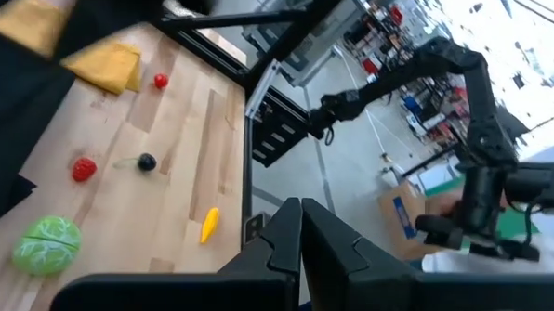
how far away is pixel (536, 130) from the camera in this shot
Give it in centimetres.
348.9
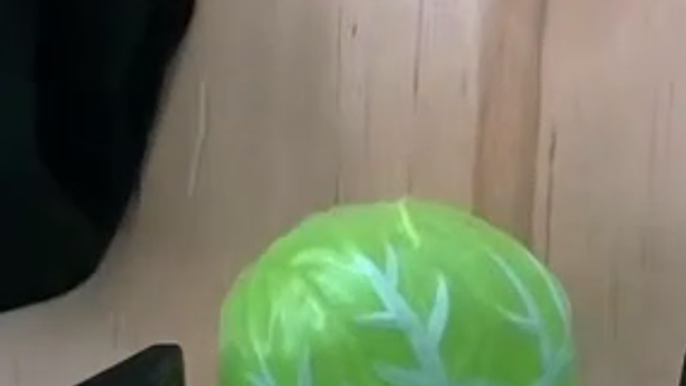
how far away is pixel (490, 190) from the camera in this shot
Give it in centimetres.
11.9
